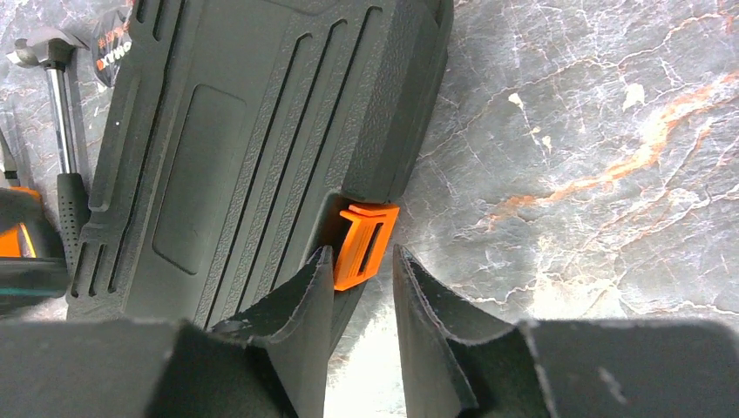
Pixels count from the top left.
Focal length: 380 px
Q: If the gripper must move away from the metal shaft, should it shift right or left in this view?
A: right
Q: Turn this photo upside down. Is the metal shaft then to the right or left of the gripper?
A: right
